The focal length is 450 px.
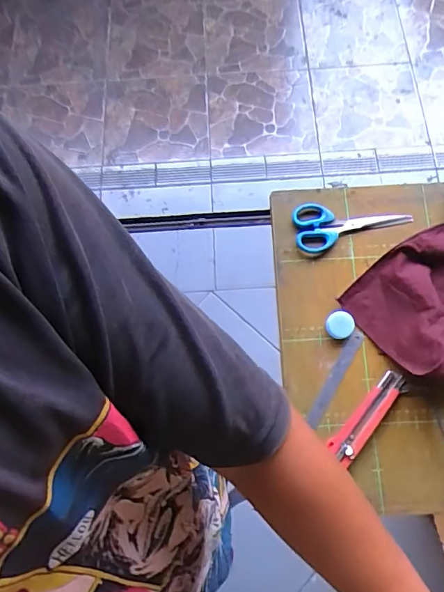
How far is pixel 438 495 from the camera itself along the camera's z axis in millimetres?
495

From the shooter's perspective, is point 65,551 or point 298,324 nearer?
point 65,551

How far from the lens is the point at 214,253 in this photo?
1.56 metres

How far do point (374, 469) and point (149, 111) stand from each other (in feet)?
5.00

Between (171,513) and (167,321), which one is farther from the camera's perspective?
(171,513)

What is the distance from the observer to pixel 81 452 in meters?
0.25

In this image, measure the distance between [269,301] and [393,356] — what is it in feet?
3.27

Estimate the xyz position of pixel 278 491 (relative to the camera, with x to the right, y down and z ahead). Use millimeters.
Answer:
(40, 137, 317)

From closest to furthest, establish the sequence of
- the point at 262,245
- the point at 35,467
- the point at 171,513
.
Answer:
the point at 35,467
the point at 171,513
the point at 262,245

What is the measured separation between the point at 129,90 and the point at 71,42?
1.274 ft

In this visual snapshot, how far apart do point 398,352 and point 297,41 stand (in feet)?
5.01

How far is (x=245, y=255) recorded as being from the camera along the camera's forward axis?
1.53 meters

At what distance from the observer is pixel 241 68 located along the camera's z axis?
5.570 feet

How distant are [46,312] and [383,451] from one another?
43.8cm

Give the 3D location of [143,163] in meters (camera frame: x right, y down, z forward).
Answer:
(-0.282, -0.473, 1.610)

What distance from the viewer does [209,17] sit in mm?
1897

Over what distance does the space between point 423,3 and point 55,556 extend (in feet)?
7.11

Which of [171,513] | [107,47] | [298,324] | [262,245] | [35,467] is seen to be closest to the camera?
[35,467]

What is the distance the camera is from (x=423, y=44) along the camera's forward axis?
168.8 centimetres

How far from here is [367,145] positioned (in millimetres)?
1562

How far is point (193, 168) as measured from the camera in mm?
1581

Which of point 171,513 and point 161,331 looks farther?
point 171,513

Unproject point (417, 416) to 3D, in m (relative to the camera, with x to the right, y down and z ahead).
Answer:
(0.227, 0.139, 0.524)
